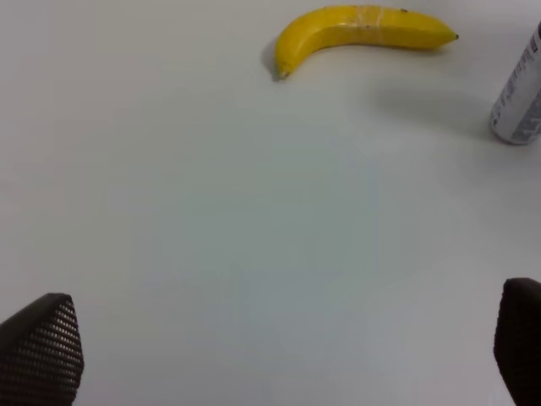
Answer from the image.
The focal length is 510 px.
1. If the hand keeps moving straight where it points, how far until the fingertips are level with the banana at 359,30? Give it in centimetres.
41.5
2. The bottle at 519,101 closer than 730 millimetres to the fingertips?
Yes.
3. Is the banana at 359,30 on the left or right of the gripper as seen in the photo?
right
